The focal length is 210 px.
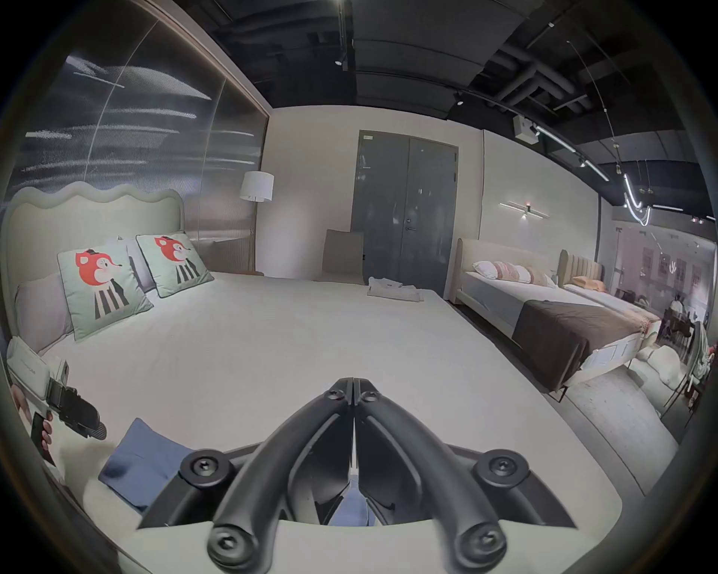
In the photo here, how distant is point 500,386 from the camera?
1.449 feet

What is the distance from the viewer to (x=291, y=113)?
2344 millimetres

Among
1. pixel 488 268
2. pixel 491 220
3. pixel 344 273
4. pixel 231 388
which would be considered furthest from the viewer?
pixel 491 220

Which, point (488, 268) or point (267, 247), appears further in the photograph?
point (267, 247)

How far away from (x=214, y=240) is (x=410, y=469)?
2.482m

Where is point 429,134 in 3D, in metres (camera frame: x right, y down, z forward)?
(1.009, -2.225, 2.445)

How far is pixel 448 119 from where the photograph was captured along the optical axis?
2.368m

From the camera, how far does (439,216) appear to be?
2.760 meters

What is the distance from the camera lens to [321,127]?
7.954ft

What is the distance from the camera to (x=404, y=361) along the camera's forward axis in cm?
55.6

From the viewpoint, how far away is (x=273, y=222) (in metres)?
2.699

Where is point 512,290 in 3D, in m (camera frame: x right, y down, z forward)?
(1.468, 0.022, 1.699)

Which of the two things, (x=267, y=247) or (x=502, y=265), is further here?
(x=267, y=247)

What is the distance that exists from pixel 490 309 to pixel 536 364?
87.0 cm

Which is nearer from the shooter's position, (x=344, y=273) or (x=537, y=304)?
(x=537, y=304)

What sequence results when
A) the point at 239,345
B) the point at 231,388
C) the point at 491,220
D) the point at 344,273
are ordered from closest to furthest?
1. the point at 231,388
2. the point at 239,345
3. the point at 344,273
4. the point at 491,220

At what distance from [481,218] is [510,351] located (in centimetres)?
205.4

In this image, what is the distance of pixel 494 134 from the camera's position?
2.359m

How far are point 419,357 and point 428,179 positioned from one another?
9.163 ft

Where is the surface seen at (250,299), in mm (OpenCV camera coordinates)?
(-505, 51, 909)

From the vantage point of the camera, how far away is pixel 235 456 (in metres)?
0.054

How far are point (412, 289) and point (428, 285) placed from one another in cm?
195.2

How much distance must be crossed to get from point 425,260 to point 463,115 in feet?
8.083
